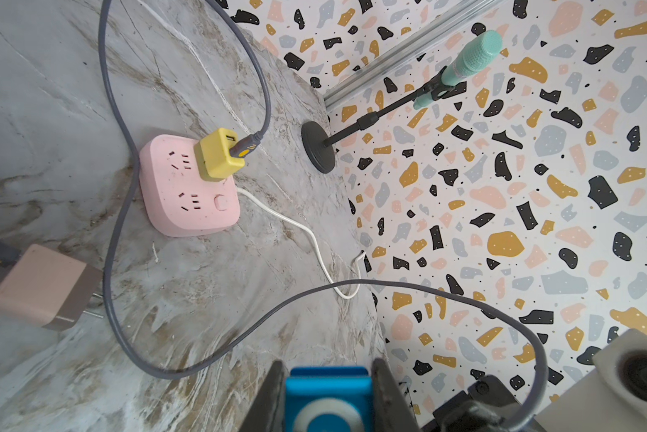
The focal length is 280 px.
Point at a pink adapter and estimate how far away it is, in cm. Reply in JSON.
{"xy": [192, 207], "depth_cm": 28.4}
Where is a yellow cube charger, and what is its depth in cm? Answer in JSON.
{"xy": [217, 166], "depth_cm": 28.9}
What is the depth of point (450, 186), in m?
0.643
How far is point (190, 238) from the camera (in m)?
0.305
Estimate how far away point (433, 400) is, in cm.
63.2
